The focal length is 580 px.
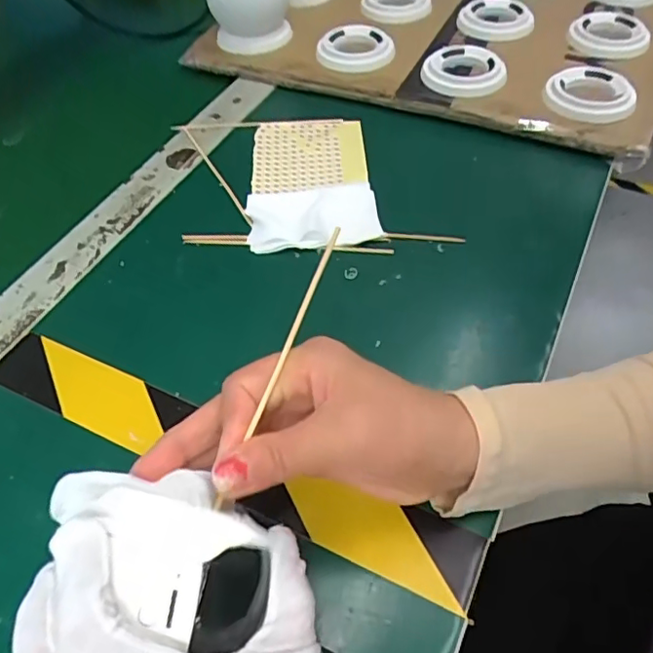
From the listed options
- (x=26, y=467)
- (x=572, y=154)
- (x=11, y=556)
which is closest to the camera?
(x=11, y=556)

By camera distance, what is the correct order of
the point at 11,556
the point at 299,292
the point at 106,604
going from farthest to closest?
the point at 299,292 > the point at 11,556 > the point at 106,604

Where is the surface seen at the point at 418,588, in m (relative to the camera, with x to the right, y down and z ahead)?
(0.042, 0.120, 0.269)

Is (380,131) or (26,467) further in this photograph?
(380,131)

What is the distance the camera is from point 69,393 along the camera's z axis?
13.37 inches

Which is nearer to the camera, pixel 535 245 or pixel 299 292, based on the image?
pixel 299 292

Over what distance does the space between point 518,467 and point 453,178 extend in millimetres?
291

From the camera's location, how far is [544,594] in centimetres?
43.8

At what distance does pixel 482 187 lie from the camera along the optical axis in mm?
483

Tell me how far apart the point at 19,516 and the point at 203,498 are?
0.139 m

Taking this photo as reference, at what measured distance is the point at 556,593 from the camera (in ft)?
1.429

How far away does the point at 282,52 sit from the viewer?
0.592 meters

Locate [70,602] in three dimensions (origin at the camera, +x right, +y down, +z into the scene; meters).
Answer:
(-0.080, 0.086, 0.183)

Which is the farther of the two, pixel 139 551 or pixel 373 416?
pixel 373 416

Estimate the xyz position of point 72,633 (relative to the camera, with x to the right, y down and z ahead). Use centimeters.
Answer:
(-7.8, 9.4, 17.9)

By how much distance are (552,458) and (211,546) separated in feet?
0.502

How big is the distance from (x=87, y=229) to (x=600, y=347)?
1673mm

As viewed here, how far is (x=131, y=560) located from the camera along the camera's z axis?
7.88 inches

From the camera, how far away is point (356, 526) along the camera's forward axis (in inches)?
11.30

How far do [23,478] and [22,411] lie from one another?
0.137 ft

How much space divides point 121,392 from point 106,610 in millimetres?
171

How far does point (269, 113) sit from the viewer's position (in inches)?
23.40

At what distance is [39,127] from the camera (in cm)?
78.6
